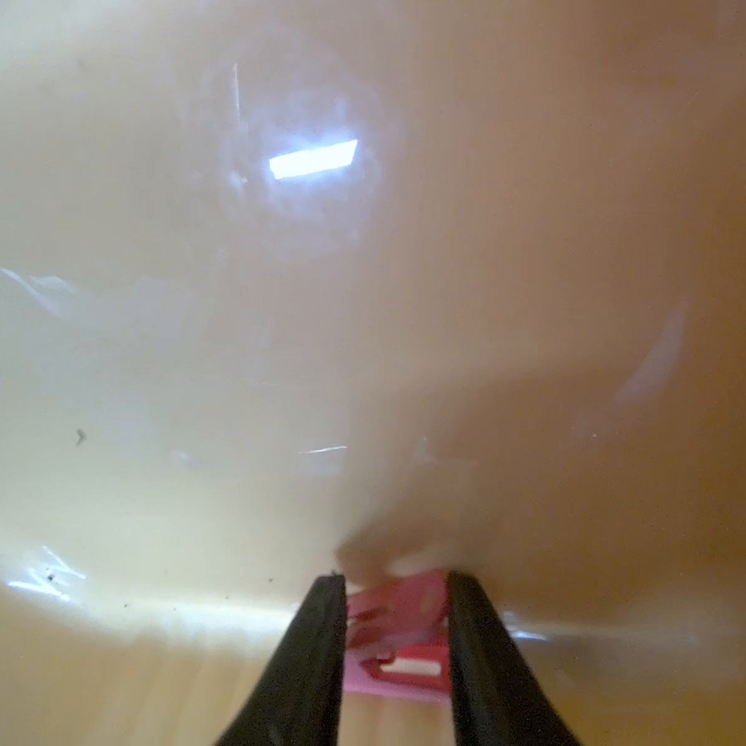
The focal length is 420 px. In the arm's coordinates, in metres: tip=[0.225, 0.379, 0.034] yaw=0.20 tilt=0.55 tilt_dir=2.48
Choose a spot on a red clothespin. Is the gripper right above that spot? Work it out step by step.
Red clothespin: pixel (396, 638)
Where the gripper would land: (409, 584)
Gap right in the picture: about -0.001 m
Gap up in the picture: about -0.010 m
Picture right, in the arm's axes = (cos(yaw), sin(yaw)) = (cos(0.20), sin(0.20)) = (0.980, 0.199)
Picture up, in the arm's axes = (-sin(yaw), cos(yaw)) = (-0.199, 0.980)
Move = gap right * picture right + gap up * picture up = -0.001 * (0.980, 0.199) + (-0.010) * (-0.199, 0.980) = (0.001, -0.010) m
Goal = tip + move = (0.225, 0.379) + (0.001, -0.010) = (0.226, 0.369) m
Distance to move = sqrt(0.001^2 + (-0.010)^2) = 0.010 m
Lined up (within 0.02 m)? 0.010 < 0.02, so yes
